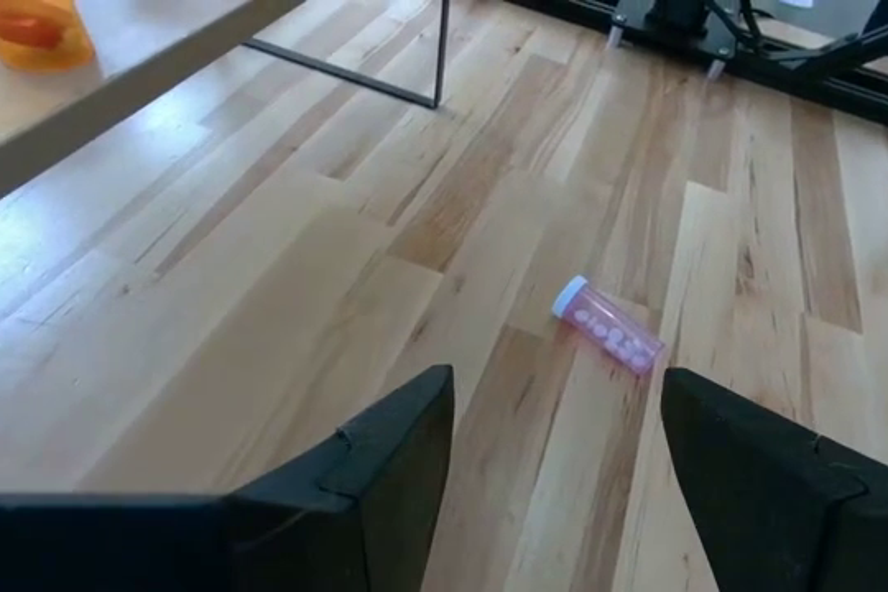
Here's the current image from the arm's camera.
Someone named the side of the pink pill bottle located at (584, 306) that the orange bottle located at (40, 38) is on and got it right. Which side did they name, left or right?
left
Which is nearer the left edge of the frame, the pink pill bottle located at (584, 306) or the orange bottle located at (40, 38)?
the orange bottle
